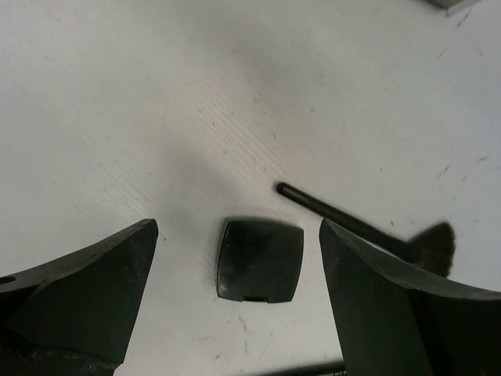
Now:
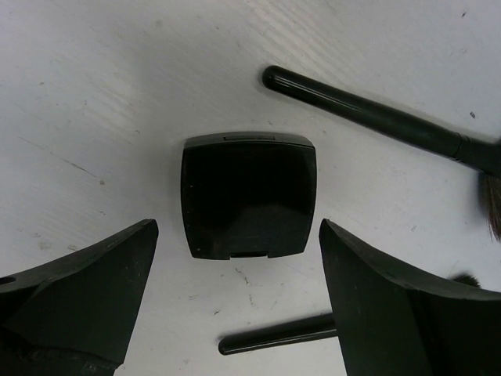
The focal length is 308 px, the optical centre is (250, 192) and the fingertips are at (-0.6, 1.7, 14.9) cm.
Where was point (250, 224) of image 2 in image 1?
[259, 275]
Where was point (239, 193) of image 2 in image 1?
[256, 252]
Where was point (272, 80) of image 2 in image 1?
[282, 189]
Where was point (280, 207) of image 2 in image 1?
[280, 265]
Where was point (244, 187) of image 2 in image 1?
[260, 249]
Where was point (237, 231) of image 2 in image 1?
[251, 279]
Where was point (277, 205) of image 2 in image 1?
[278, 263]
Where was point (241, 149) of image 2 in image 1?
[262, 225]
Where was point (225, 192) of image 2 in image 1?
[248, 251]
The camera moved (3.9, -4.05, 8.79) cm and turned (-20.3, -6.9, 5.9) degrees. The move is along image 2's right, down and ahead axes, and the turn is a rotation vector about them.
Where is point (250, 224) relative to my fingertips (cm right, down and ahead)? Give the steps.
Match in image 1: (259, 275)
Lens distortion: small
Without the rotation = (259, 275) rotated by (20.3, 6.9, -5.9) degrees = (299, 161)
Disparity in y = 161 - 224 = -63 px
Pixels from centre = 161 - 192 = -31 px
Depth = (focal length · move down - pixels from centre · move ahead) / disparity = (308 · (-4.05) - (-31) · 8.79) / (-63) = (-1247.4 - (-272.49)) / (-63) = -974.91 / (-63) = 15.5 cm
Right of the camera = (x - centre x) · depth / focal length = (250 - 250) · 15.5 / 308 = 0.0 cm
Down from the camera = (y - centre y) · depth / focal length = (224 - 192) · 15.5 / 308 = 1.6 cm
Offset = (right, down, depth) - fingertips = (0.0, 1.6, 15.5) - (-0.6, 1.7, 14.9) = (0.6, -0.1, 0.6) cm
If I closed now, would that point be between the fingertips? yes
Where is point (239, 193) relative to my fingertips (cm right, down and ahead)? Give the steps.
Match in image 1: (256, 252)
Lens distortion: small
Without the rotation = (256, 252) rotated by (20.3, 6.9, -5.9) degrees = (294, 139)
Disparity in x = 294 - 239 = 55 px
Pixels from centre = 294 - 250 = 44 px
Depth = (focal length · move right - pixels from centre · move ahead) / disparity = (308 · 3.9 - 44 · 8.79) / 55 = (1201.2 - 386.76) / 55 = 814.44 / 55 = 14.8 cm
Right of the camera = (x - centre x) · depth / focal length = (239 - 250) · 14.8 / 308 = -0.5 cm
Down from the camera = (y - centre y) · depth / focal length = (193 - 192) · 14.8 / 308 = 0.0 cm
Offset = (right, down, depth) - fingertips = (-0.5, 0.0, 14.8) - (-0.6, 1.7, 14.9) = (0.1, -1.7, -0.1) cm
If I closed now, would that point be between the fingertips? maybe
